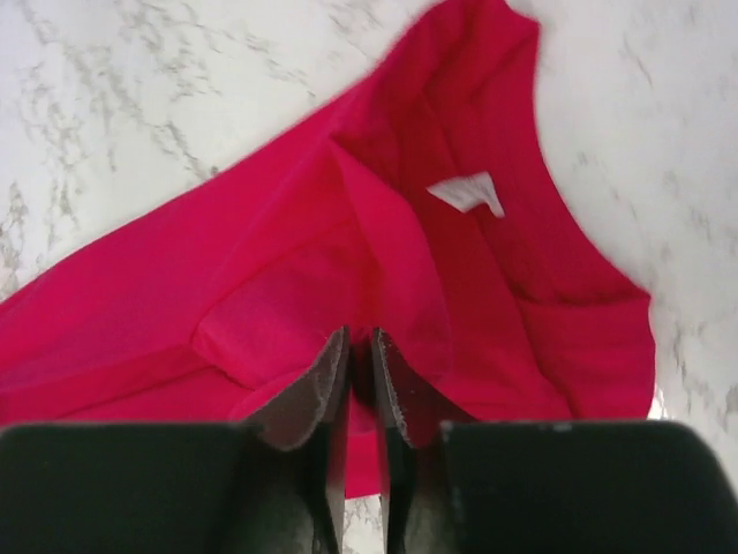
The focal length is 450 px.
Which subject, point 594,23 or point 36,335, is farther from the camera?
point 36,335

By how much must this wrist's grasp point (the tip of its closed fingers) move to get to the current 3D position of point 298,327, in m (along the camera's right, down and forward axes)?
(-0.039, 0.008, 0.117)

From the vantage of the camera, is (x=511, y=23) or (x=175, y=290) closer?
(x=511, y=23)

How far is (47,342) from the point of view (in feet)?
1.231

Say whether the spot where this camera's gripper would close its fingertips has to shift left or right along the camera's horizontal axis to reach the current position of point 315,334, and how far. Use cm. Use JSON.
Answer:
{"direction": "left", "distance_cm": 2.8}

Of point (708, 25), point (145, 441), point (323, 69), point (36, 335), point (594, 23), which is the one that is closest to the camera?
point (145, 441)

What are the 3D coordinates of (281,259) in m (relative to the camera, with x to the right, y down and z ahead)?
(-0.054, -0.012, 0.285)

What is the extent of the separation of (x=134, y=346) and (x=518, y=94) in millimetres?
307

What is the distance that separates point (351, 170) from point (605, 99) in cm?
13.2

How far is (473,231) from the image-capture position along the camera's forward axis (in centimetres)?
23.3

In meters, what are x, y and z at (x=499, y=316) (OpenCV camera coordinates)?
(0.065, 0.019, 0.221)

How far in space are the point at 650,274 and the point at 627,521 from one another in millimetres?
212

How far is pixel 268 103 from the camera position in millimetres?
317

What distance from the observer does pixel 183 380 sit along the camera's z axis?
0.322 meters

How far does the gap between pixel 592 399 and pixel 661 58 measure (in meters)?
0.164

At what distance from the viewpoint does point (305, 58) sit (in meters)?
0.305

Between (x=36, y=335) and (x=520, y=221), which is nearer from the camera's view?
(x=520, y=221)

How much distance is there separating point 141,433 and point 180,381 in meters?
0.318

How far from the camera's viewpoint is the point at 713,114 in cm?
20.1

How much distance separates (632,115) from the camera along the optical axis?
21.5cm

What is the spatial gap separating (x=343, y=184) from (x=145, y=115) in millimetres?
218

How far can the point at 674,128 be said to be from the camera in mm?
207

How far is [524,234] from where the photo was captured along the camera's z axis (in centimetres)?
22.7

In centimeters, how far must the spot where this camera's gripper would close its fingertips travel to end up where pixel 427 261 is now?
8.6

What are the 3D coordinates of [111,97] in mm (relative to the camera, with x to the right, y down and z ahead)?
(-227, -161, 397)

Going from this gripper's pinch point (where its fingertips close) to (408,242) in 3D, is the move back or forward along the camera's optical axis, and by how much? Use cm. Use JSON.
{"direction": "forward", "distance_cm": 7.9}

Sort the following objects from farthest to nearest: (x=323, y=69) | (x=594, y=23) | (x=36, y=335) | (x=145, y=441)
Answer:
1. (x=36, y=335)
2. (x=323, y=69)
3. (x=594, y=23)
4. (x=145, y=441)
